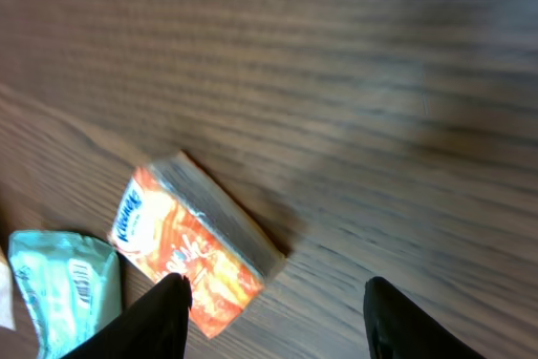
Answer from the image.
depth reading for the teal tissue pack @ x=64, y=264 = 19.4cm.
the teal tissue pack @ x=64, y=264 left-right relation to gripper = Left.
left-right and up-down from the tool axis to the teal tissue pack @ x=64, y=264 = Left 12.7cm and down 6.0cm.
